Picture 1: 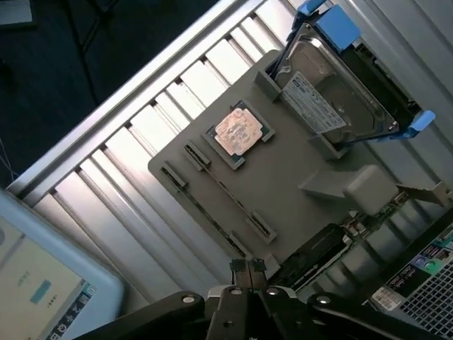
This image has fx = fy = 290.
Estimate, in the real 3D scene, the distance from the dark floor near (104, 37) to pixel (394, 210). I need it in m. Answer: 1.207
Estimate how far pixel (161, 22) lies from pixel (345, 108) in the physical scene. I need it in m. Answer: 1.101
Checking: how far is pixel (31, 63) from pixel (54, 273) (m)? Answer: 1.143
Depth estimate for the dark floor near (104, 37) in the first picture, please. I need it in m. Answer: 1.131
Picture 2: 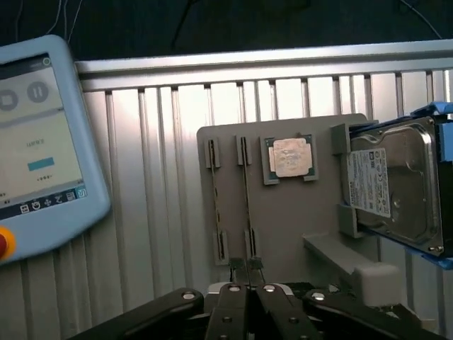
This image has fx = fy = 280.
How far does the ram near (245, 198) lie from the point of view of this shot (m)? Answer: 0.333
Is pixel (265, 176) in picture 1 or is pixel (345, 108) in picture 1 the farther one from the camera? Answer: pixel (265, 176) in picture 1
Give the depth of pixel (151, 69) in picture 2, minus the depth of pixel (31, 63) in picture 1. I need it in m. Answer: -0.806
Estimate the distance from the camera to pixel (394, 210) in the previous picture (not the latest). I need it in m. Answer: 0.263
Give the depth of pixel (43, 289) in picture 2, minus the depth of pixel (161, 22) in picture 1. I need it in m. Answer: -0.792
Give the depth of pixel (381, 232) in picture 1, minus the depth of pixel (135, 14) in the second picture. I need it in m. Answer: -0.770
